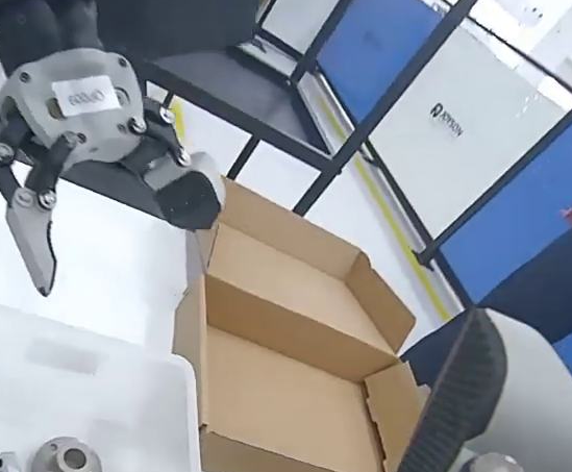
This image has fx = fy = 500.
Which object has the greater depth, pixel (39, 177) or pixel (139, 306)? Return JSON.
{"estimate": "pixel (139, 306)"}
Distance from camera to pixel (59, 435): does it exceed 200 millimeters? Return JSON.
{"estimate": true}
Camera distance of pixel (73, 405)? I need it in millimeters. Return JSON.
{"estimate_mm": 389}
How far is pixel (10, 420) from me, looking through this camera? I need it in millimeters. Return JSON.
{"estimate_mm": 352}
